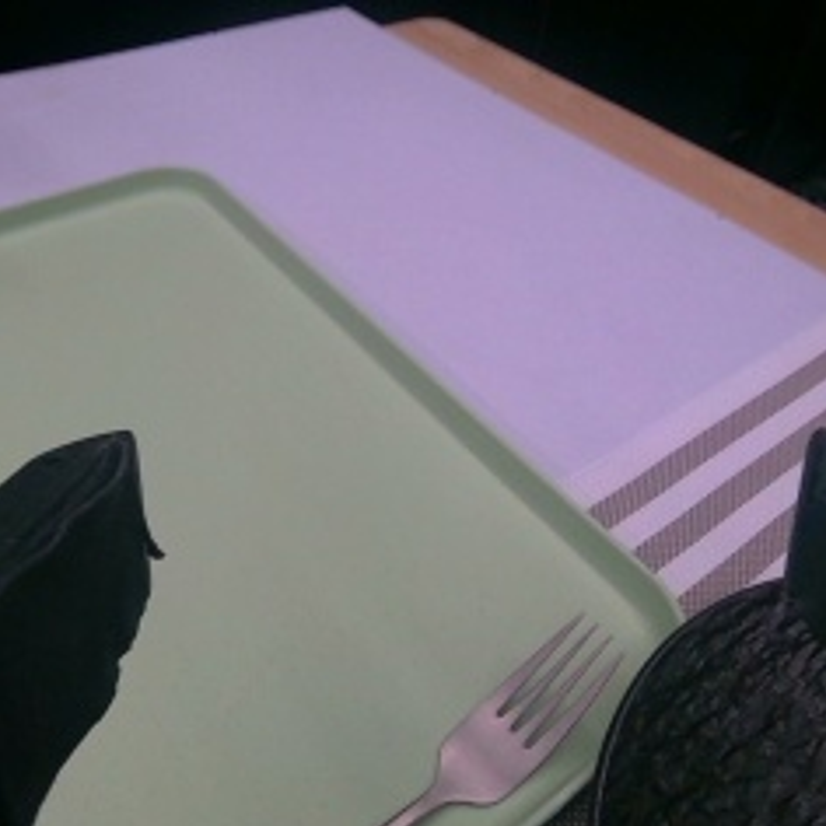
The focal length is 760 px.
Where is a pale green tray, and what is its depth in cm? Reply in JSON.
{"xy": [379, 565], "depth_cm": 26.6}
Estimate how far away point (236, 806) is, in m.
0.209
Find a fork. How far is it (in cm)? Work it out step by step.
Location: (505, 740)
Edge pixels: (467, 715), (526, 775)
Size in the image = √((526 - 467)² + (775 - 715)²) = 84 px
Real size ≈ 2.3 cm
Depth = focal length × real size / size in the image = 760 × 2.3 / 84 = 20.8 cm
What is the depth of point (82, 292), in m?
0.367
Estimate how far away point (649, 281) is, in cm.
39.8
